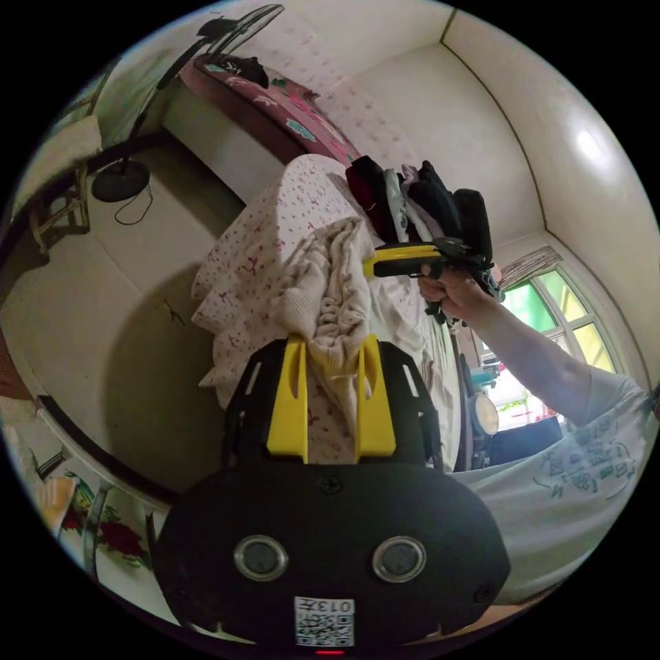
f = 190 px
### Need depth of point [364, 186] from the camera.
0.399 m

